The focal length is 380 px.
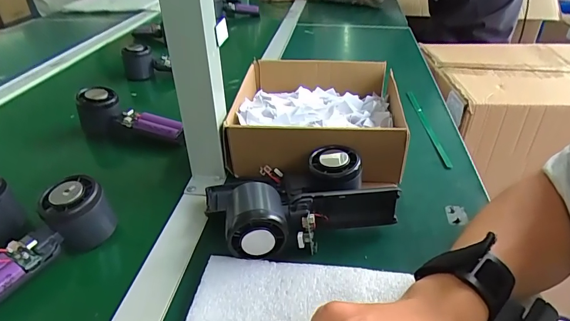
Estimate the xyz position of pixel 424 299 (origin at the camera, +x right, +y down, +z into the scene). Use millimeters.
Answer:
(88, 88, 243)

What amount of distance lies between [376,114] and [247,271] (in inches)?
11.07

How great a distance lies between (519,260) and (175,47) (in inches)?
13.59

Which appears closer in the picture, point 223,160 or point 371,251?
point 371,251

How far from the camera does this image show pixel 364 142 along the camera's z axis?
40.8cm

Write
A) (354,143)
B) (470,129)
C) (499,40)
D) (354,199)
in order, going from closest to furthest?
1. (354,199)
2. (354,143)
3. (470,129)
4. (499,40)

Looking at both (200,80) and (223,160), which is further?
(223,160)

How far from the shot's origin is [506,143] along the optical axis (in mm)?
813

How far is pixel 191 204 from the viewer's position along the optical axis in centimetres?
42.5

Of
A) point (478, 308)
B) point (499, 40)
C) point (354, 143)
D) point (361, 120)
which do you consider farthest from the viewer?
point (499, 40)

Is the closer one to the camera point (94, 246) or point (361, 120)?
point (94, 246)

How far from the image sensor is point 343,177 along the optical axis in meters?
0.37

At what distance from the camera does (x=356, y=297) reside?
1.016ft

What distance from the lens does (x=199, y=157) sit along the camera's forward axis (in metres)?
0.44

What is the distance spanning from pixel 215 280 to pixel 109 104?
34.2 cm

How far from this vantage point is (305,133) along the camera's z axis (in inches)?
16.13

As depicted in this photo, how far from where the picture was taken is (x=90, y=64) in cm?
70.4

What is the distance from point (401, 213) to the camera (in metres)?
0.41

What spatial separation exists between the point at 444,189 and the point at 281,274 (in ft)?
0.73

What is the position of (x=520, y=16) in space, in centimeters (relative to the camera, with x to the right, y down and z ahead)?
(74.8, -45.8, 122.3)

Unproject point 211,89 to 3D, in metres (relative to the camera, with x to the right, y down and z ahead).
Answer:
(-0.075, -0.073, 0.395)

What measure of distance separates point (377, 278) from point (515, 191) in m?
0.15

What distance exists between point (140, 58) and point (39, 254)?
0.48m
